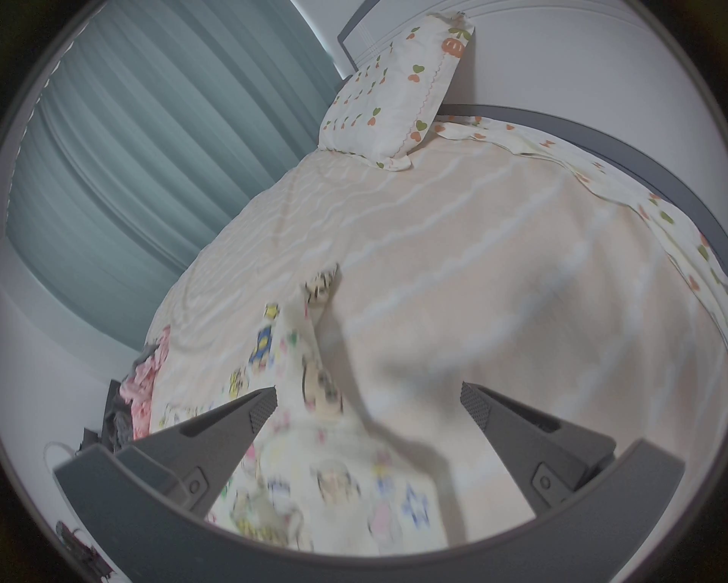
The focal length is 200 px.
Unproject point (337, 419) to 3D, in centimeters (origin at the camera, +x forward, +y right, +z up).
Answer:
(11.9, -1.8, -8.6)

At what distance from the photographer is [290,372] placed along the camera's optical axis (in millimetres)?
137

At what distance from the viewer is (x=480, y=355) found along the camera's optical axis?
12.6cm

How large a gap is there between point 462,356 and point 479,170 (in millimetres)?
268

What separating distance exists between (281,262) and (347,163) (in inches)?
13.16

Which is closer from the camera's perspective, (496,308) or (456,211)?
(496,308)

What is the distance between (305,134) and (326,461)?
141.7 cm

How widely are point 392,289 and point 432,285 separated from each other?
0.127ft

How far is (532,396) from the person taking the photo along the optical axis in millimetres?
94

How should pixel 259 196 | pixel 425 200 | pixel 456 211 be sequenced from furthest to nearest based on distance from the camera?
1. pixel 259 196
2. pixel 425 200
3. pixel 456 211

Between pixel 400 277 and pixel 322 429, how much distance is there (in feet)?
0.487

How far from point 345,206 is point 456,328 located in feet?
0.892

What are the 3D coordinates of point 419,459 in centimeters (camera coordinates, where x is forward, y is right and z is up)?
(10.6, 3.8, -11.3)

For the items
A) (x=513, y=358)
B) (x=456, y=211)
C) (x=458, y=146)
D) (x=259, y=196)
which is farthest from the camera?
(x=259, y=196)

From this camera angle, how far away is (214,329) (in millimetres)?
335

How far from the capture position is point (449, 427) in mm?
109

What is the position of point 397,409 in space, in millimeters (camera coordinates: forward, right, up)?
(131, 25, -87)

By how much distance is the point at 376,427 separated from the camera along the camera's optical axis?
130 millimetres

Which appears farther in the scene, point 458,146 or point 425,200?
point 458,146

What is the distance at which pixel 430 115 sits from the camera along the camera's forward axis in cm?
29.2

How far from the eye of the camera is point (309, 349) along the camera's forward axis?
15.5cm

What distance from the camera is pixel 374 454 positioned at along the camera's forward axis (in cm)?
10.2

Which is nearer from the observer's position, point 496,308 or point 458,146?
point 496,308
